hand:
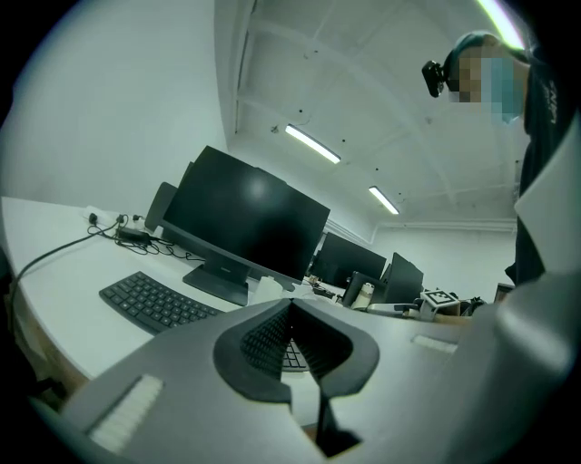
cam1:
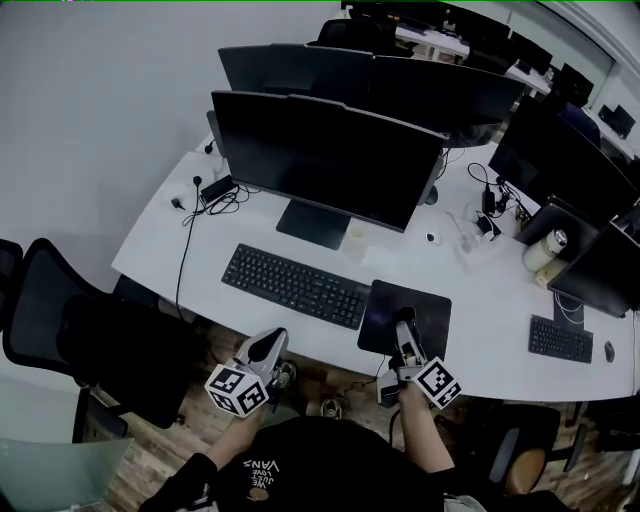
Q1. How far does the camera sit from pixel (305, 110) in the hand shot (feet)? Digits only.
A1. 7.2

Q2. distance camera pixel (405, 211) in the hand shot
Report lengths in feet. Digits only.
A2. 11.9

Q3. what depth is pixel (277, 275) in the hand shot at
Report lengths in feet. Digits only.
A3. 1.5

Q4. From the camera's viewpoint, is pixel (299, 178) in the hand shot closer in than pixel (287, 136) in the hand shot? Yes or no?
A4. No

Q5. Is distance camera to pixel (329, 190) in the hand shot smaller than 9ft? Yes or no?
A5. No

